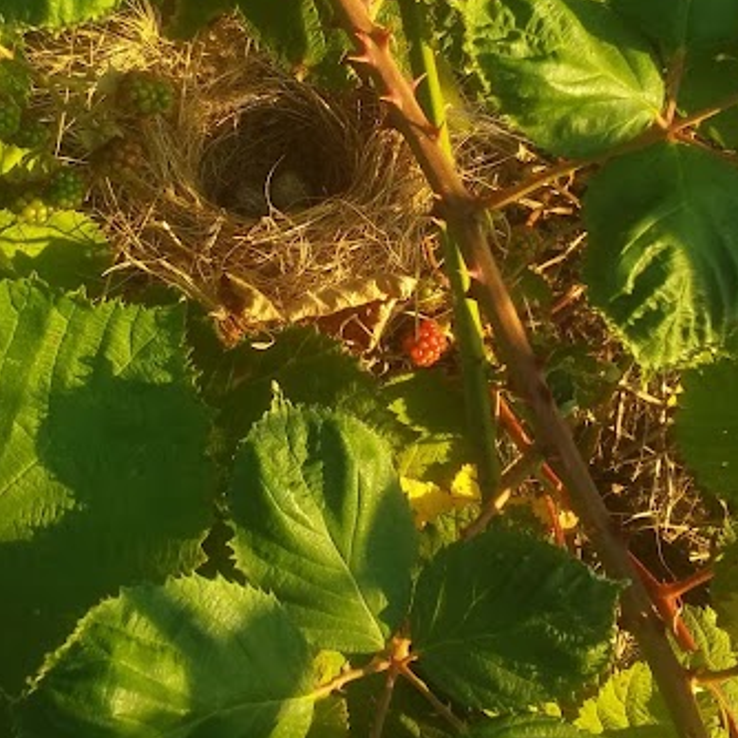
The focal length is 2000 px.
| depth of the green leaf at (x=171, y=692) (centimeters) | 47 |
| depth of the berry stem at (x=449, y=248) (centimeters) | 61 |
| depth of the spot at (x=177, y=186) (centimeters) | 85 |
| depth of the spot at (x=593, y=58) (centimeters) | 52 |
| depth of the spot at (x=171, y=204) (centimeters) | 84 |
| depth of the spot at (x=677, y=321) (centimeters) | 51 |
